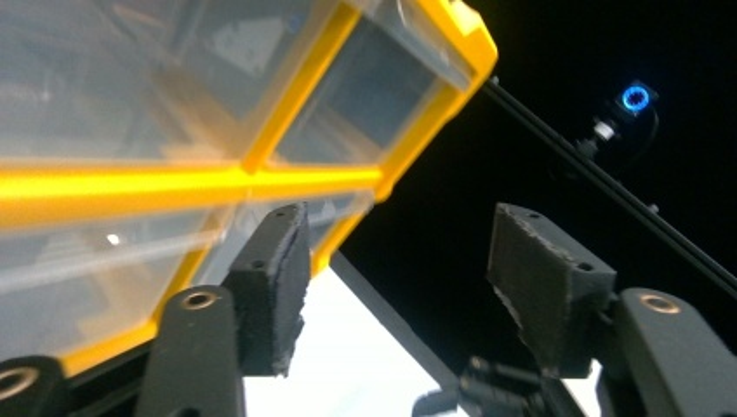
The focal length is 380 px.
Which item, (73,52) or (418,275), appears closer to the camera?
(73,52)

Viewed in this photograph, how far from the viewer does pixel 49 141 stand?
0.280ft

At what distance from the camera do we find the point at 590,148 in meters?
1.075

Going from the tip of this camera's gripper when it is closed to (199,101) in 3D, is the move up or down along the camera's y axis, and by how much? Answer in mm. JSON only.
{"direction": "up", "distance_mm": 38}

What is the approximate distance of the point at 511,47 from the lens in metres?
1.231

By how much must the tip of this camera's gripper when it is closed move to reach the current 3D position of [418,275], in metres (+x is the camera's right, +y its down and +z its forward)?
(0.177, 0.246, 1.321)

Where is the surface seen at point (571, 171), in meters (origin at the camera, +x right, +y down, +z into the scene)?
(0.571, -0.106, 1.060)

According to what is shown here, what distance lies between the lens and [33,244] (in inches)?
3.67

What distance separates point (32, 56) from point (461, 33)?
0.145 m

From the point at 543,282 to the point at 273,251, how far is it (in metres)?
0.058

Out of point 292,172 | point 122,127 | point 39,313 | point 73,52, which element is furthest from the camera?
point 292,172

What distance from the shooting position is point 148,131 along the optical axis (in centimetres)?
10.2

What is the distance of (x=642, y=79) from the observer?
109.2 centimetres

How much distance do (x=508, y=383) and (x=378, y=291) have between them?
4.122ft

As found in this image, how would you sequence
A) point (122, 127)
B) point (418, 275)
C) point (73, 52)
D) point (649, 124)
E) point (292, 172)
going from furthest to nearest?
point (418, 275)
point (649, 124)
point (292, 172)
point (122, 127)
point (73, 52)

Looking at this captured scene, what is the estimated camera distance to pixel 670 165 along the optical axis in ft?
3.612

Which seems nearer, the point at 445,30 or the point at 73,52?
the point at 73,52

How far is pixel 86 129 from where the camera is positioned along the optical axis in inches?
3.51

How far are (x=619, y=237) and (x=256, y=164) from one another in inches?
45.84

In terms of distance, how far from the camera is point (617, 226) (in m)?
1.034

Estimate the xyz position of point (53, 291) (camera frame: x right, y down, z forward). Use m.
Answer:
(-0.102, 0.027, 0.121)

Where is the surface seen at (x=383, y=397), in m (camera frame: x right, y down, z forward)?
(0.015, 0.201, 0.401)

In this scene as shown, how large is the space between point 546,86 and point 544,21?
0.659ft

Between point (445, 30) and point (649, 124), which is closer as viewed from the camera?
point (445, 30)

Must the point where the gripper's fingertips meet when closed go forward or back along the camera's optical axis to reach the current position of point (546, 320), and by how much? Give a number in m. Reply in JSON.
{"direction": "back", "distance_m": 0.035}

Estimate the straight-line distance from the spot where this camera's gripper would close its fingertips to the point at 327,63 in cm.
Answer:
6.2

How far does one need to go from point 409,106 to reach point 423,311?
1.333 metres
